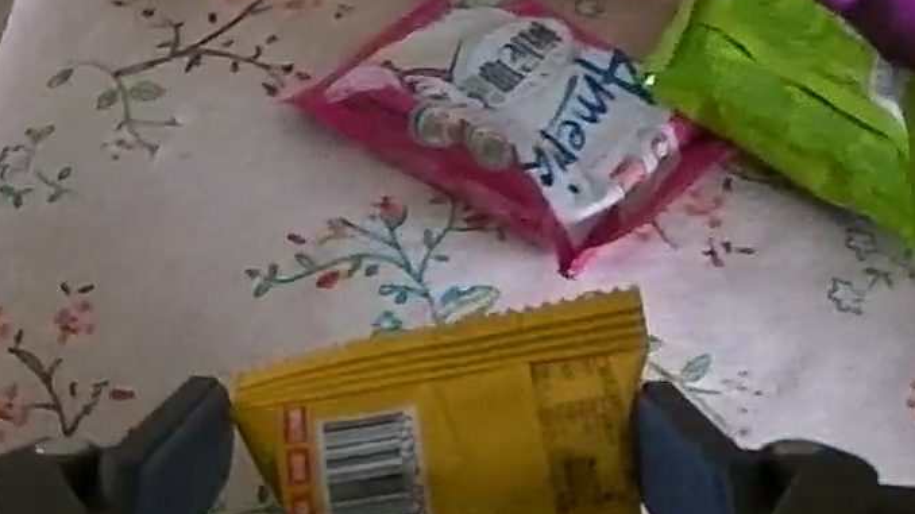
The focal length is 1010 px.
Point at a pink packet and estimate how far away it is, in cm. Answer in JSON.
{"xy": [513, 116], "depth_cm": 22.3}
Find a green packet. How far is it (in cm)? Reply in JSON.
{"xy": [803, 93], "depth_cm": 23.4}
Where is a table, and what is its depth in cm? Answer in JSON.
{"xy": [120, 185], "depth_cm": 21.1}
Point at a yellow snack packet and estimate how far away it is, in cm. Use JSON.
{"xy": [467, 498], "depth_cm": 12.3}
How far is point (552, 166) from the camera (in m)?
0.207
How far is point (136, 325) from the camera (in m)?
0.190
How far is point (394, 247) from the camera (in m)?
0.211
